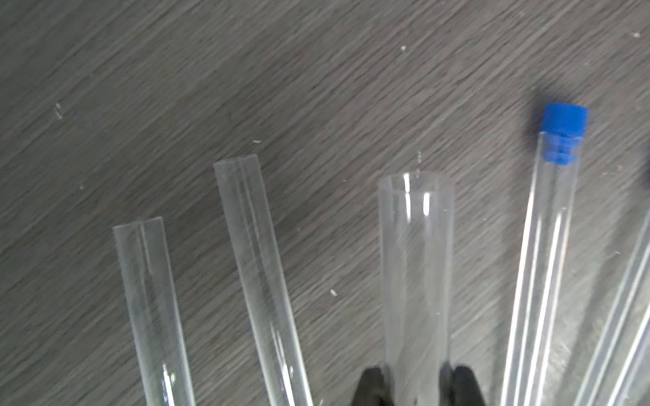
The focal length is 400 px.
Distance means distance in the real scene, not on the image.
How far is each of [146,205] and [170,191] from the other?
0.01 meters

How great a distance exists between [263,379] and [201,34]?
128 millimetres

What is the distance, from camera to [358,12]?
0.15 m

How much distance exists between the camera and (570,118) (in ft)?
0.42

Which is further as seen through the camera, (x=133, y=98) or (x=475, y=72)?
(x=133, y=98)

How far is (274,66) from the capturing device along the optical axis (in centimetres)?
15.9

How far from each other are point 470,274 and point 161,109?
0.443ft

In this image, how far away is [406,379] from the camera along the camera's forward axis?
0.09m

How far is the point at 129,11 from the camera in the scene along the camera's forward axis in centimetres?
16.7

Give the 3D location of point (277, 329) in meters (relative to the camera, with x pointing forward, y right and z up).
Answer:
(0.166, -0.016, -0.046)

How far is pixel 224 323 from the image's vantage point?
0.17m

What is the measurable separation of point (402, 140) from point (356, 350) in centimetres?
8.0

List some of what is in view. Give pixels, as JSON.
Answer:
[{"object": "clear test tube", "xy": [415, 266]}]

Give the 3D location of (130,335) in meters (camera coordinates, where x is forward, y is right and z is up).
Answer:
(0.179, -0.073, -0.048)

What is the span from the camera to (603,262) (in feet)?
0.47

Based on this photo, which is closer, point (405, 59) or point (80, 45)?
point (405, 59)

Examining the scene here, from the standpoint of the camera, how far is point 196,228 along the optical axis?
170 millimetres
